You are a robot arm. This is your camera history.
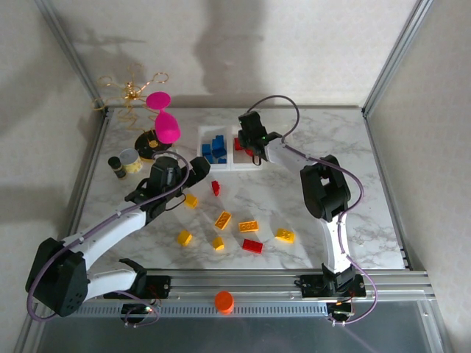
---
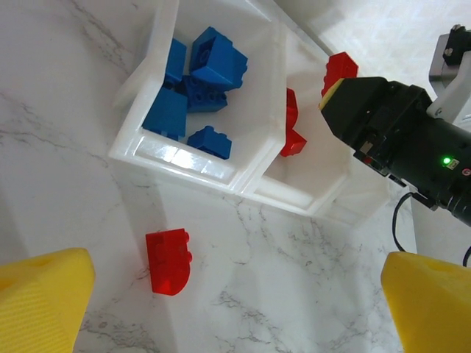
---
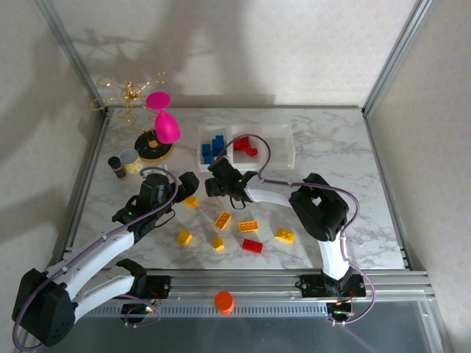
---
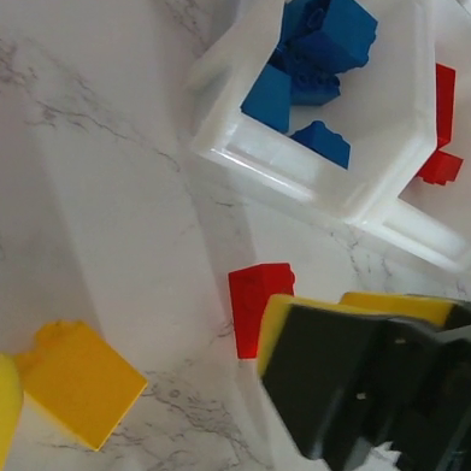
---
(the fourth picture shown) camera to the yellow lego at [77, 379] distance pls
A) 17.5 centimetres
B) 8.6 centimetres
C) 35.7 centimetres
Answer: A)
